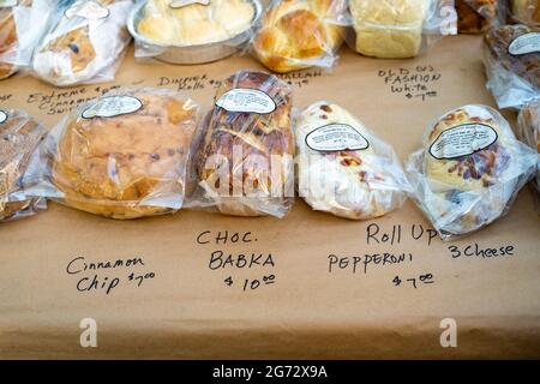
The white sticker label at pixel (462, 141) is how far from the camera? (Unit: millimeters) Roughly is fine.
945 mm

The clear plastic bag at pixel (119, 155) is how far from the camera? (Unit: millimeters) Roughly is fine.
956 mm

I'm wondering how far the white sticker label at pixel (462, 141) is from the clear plastic bag at pixel (119, 155). (Unit: millimeters) Roughly is fine.
397 mm

I'm curious how long the white sticker label at pixel (462, 141) is. (Unit: millimeters) Roughly is fine.
79 mm

